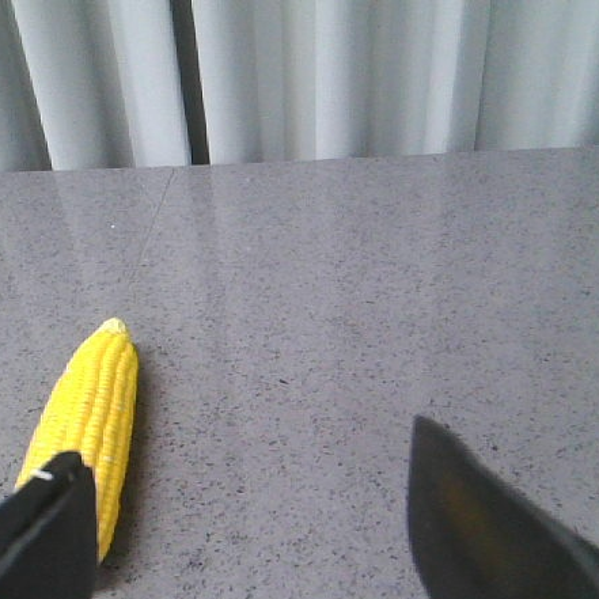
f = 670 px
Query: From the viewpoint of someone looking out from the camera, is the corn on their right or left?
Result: left
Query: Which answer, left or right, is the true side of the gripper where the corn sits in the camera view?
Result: left
